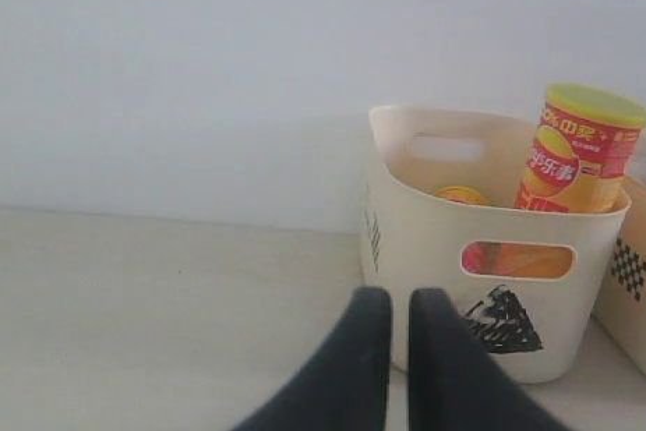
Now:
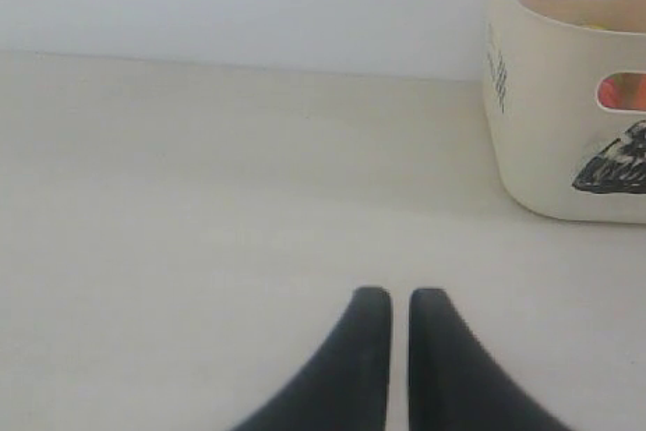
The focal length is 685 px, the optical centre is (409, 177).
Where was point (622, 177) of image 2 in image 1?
[487, 338]
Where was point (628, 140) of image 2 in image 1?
[490, 302]
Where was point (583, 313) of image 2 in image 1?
out of view
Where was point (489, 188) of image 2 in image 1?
hidden
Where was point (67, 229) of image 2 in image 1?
out of view
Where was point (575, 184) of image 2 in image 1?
hidden
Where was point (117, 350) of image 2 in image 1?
out of view
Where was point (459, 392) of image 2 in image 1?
on the gripper
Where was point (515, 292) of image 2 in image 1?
out of view
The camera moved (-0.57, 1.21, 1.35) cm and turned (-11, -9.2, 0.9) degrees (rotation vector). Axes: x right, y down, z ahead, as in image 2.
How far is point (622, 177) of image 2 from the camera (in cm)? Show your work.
In image 1: (487, 338)
Lens distortion: small
Without the rotation = (487, 338) rotated by (11, 9.2, -0.9) degrees = (600, 204)
Parallax in y = 204 − 177 = 27 px
Pixels from centre = 204 − 177 = 27 px
Depth = (focal length × move down − pixels from centre × move ahead) / parallax = (685 × 1.21 − 27 × 1.35) / 27 = (828.85 − 36.45) / 27 = 792.4 / 27 = 29.3 cm
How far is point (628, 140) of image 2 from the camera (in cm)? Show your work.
In image 1: (490, 302)
Lens distortion: small
Without the rotation = (490, 302) rotated by (11, 9.2, -0.9) degrees = (604, 169)
Parallax in y = 169 − 140 = 29 px
Pixels from centre = 169 − 177 = -8 px
Depth = (focal length × move down − pixels from centre × move ahead) / parallax = (685 × 1.21 − (-8) × 1.35) / 29 = (828.85 − (-10.8)) / 29 = 839.65 / 29 = 29.0 cm
